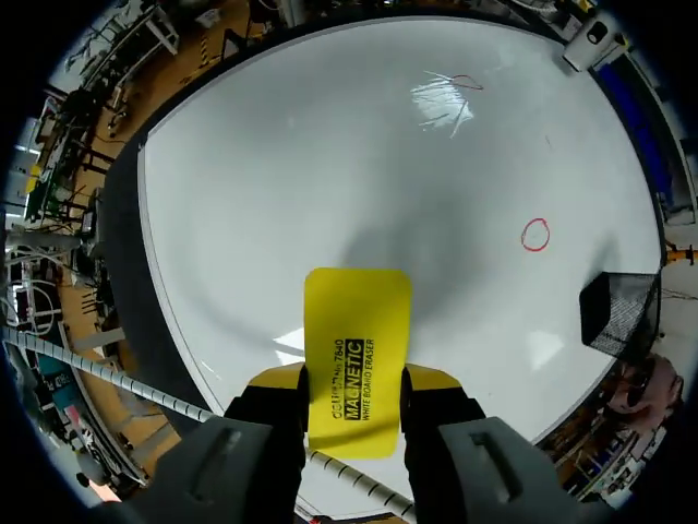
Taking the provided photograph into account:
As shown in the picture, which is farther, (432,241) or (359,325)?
(432,241)

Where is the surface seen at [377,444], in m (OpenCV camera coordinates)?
(0.011, 0.088, 0.089)

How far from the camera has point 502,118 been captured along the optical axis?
0.521 ft

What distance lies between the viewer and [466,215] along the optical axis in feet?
0.533

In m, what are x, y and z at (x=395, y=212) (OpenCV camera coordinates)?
(0.030, -0.041, 0.165)

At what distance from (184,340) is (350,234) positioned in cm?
19.0

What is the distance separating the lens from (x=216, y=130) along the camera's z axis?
0.559 ft

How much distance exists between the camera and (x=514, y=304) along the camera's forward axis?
0.161m

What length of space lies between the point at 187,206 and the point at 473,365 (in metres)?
0.296

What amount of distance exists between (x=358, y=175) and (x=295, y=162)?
0.053 m

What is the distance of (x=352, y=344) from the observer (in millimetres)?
92

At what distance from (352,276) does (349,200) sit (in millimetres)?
89

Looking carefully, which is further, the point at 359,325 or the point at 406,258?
the point at 406,258

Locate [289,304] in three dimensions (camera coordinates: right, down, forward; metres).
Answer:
(-0.049, 0.028, 0.168)

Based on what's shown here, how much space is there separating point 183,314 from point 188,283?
0.032 m

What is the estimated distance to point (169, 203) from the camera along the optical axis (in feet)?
0.566

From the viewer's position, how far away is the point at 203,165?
171mm

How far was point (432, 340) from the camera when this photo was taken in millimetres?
164

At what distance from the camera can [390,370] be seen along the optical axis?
0.092 meters

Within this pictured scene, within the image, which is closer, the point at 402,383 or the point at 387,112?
the point at 402,383

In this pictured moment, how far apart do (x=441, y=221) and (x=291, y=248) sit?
0.115 m
